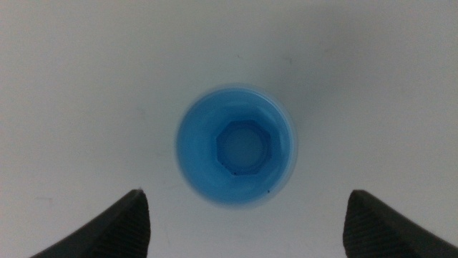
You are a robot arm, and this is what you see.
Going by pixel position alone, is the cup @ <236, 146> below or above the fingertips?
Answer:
above
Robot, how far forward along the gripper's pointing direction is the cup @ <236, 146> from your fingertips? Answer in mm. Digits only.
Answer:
138
